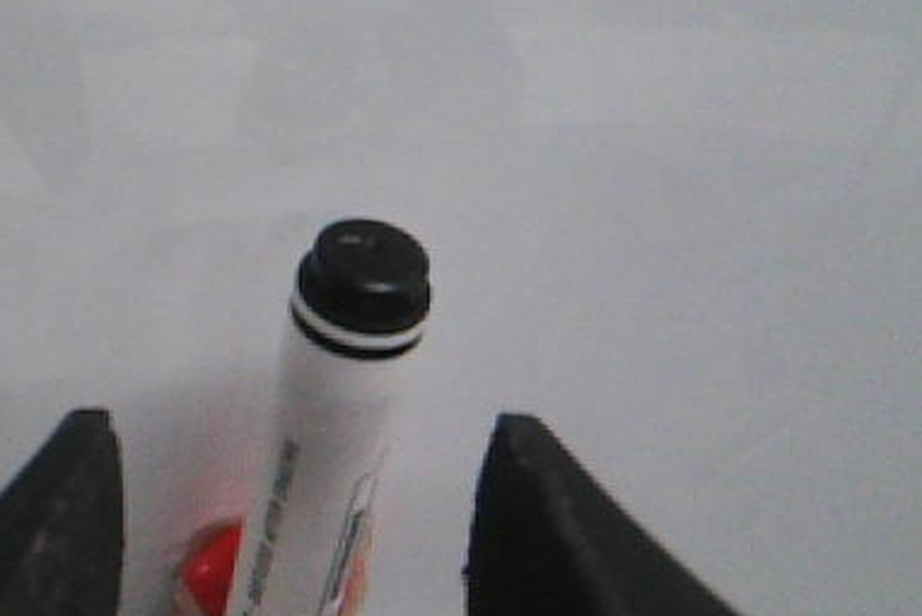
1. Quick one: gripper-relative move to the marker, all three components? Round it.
right 0 inches, up 0 inches, forward 1 inch
